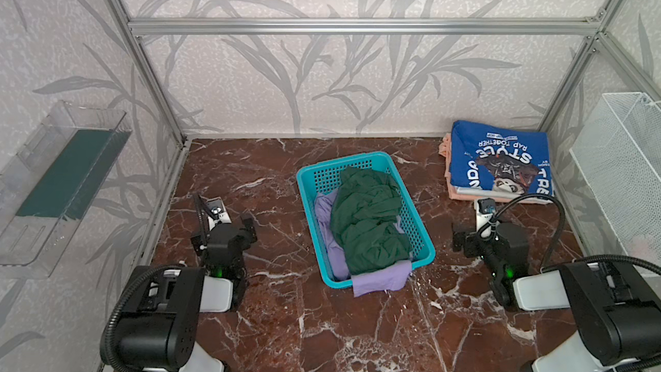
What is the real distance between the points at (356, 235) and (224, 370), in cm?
40.0
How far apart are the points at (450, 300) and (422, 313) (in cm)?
7.5
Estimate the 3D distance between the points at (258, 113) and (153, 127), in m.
0.314
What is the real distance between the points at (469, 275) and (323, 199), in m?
0.423
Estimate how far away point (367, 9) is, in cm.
96.4
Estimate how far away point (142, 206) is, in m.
1.072
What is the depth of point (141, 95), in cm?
107.8
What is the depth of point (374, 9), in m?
0.965
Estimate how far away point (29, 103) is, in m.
0.692
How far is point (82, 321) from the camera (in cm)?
82.3
